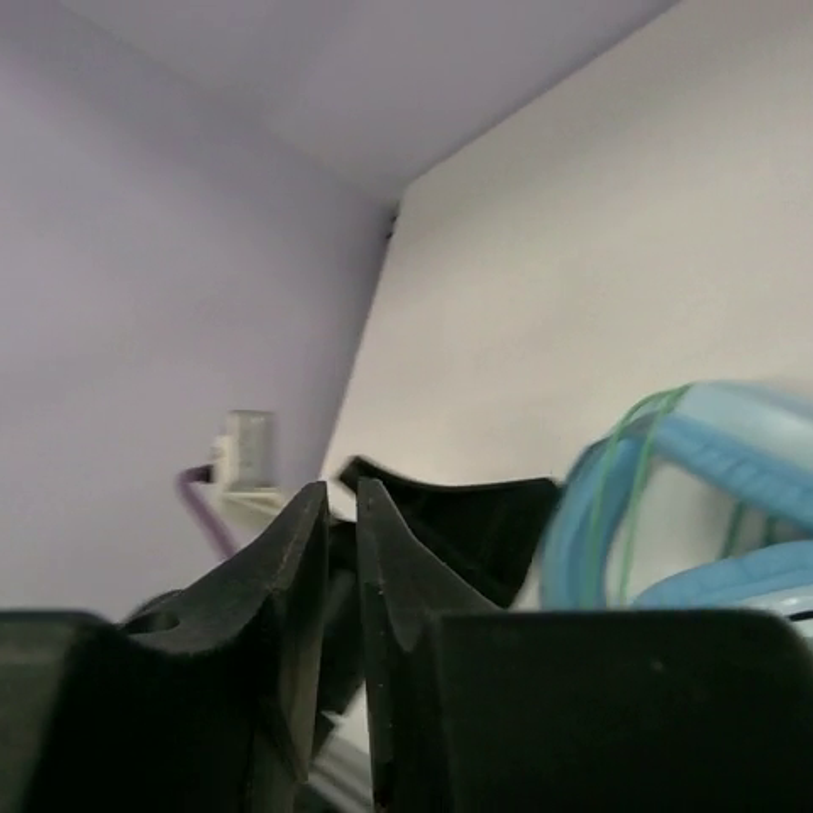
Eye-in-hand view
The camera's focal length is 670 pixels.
- What's the remaining forward stroke to the headphones, in m?
= 0.097
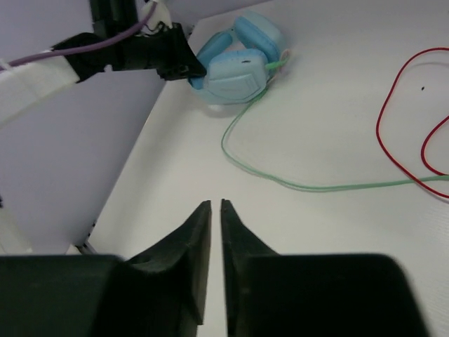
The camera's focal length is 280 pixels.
- What's the remaining forward stroke to the headphones, in m?
= 0.366
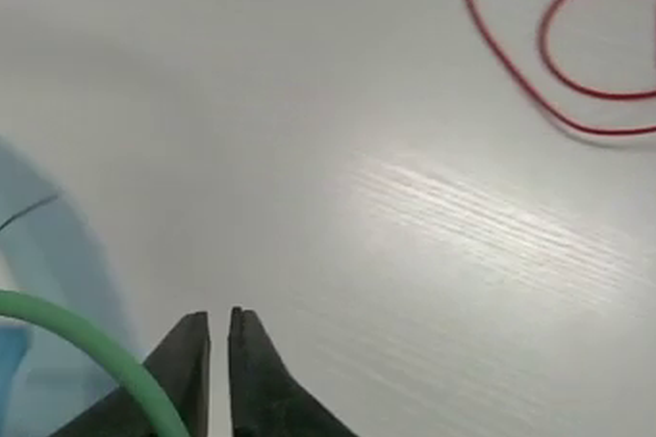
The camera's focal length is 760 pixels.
- What's the remaining forward stroke to the headphones located at 18,384, in m?
= 0.014
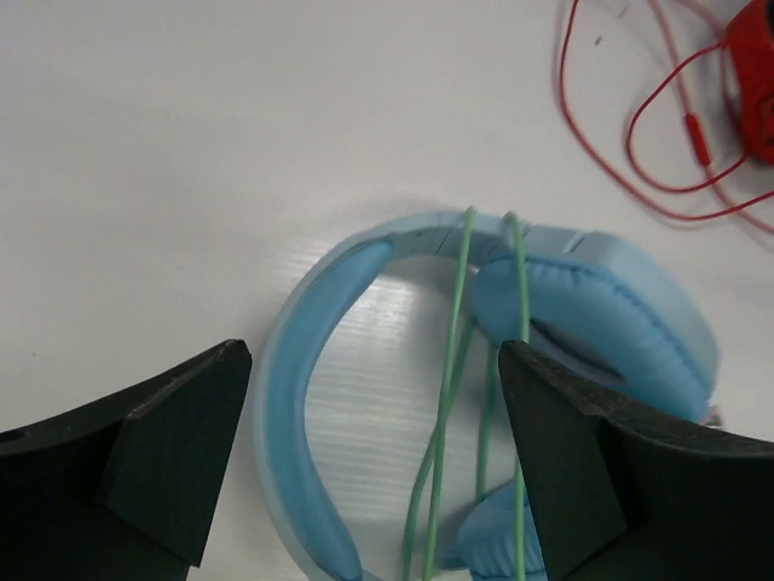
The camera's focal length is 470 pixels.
- What's the remaining forward stroke to the headphones located at 613,320, in m?
= 0.029
